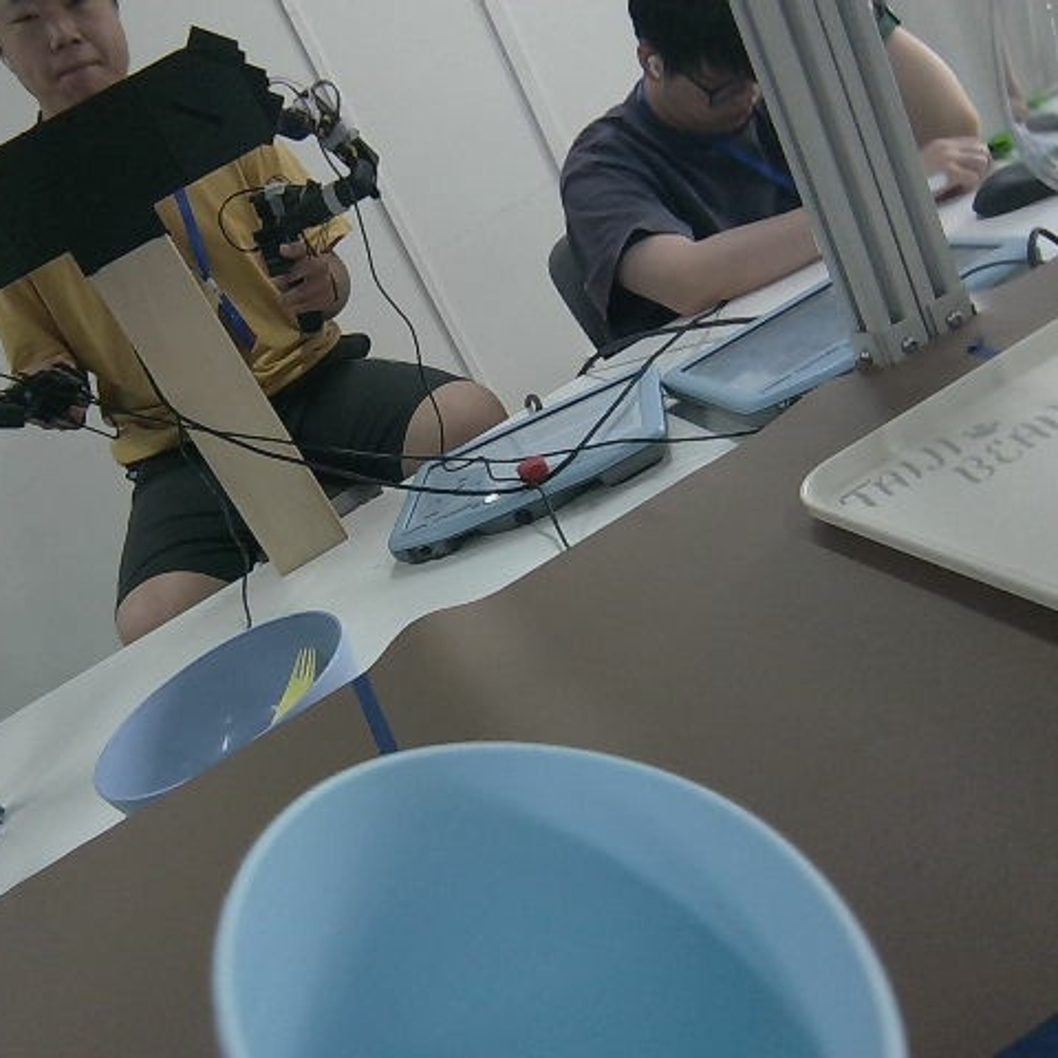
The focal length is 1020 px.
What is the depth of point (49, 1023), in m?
0.461
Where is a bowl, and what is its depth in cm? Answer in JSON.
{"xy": [212, 706], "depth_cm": 77.2}
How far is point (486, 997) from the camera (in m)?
0.189
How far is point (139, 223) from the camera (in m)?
1.070
